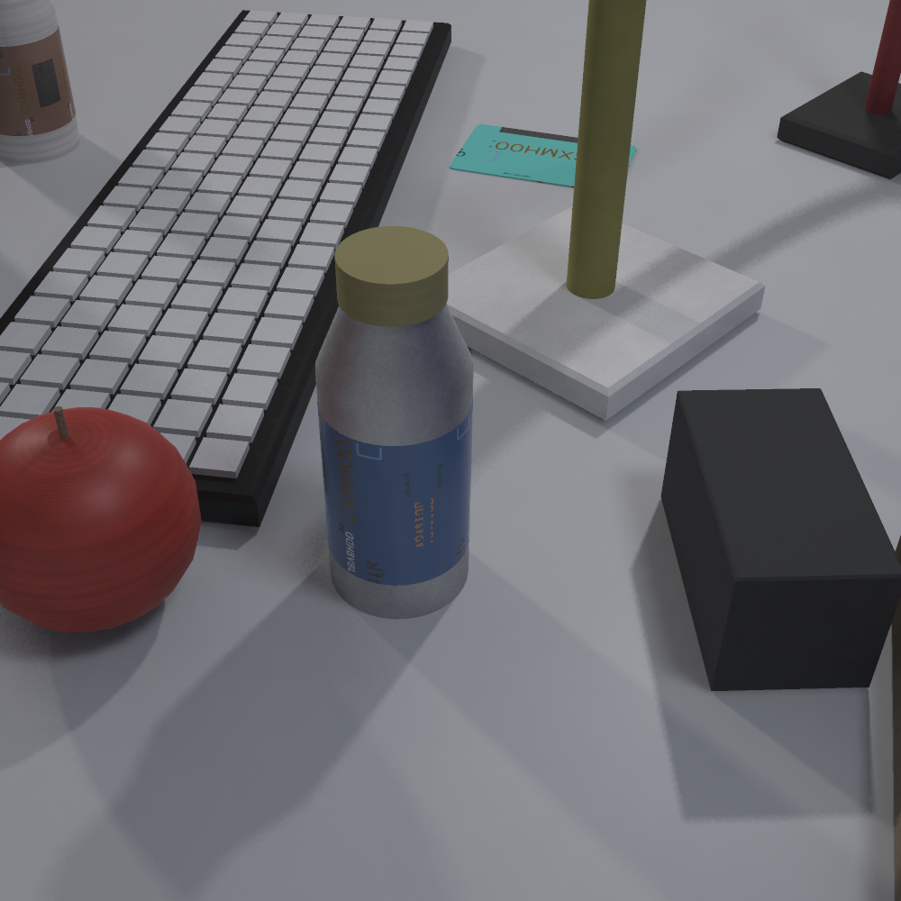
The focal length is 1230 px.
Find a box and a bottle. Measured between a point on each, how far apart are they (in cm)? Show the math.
Box: at (777, 541), depth ≈ 34.1 cm
Bottle: at (395, 427), depth ≈ 33.2 cm
Offset across the image ≈ 11.0 cm
Depth offset = 34.1 - 33.2 = 0.9 cm
Total distance = √(offset across the image² + depth offset²) = √(11.0² + 0.9²) = 11.0 cm
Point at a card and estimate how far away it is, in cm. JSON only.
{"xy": [521, 155], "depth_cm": 62.7}
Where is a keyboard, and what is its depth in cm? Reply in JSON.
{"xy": [226, 247], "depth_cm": 52.1}
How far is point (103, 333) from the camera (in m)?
0.470
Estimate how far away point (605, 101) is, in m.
0.443
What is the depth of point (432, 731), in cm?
34.8
